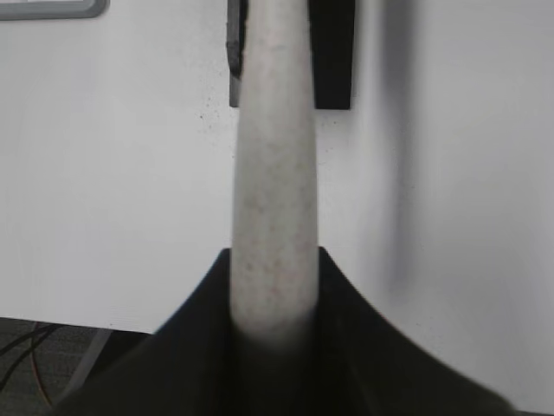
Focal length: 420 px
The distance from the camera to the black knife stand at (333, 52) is 27.0 cm.
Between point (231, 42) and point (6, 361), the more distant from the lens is point (6, 361).
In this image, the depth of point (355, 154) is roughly 27.7 cm.
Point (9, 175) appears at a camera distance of 31.1 cm.
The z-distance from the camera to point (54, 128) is 30.4 cm.
